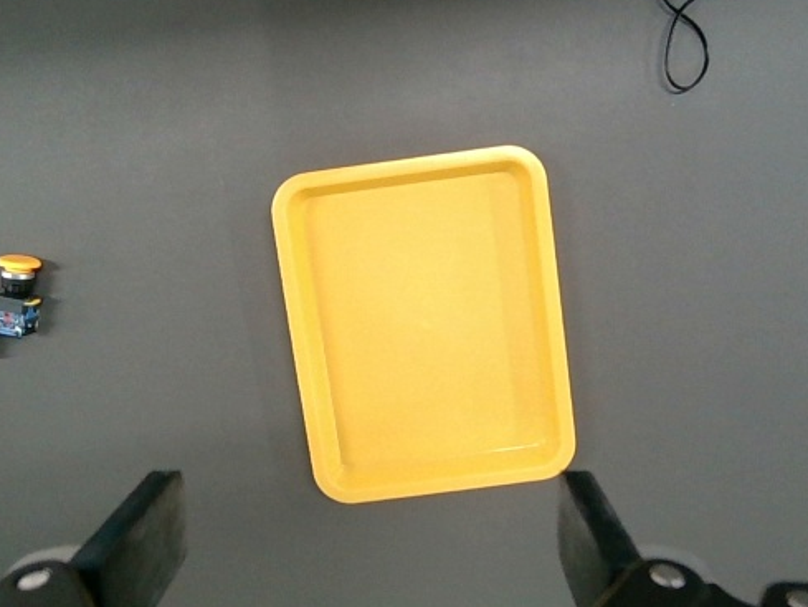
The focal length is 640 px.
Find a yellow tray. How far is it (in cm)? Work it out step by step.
Position in the image: (417, 262)
Edges: (404, 161), (448, 490)
Size in pixels = √((448 − 404)² + (490 − 161)²) = 332 px
True size ≈ 33.2 cm
Distance from the camera = focal length × true size ÷ size in pixels = 640 × 33.2 ÷ 332 = 64.0 cm
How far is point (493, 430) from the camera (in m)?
0.662
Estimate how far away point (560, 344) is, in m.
0.627
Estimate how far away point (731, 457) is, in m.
0.662
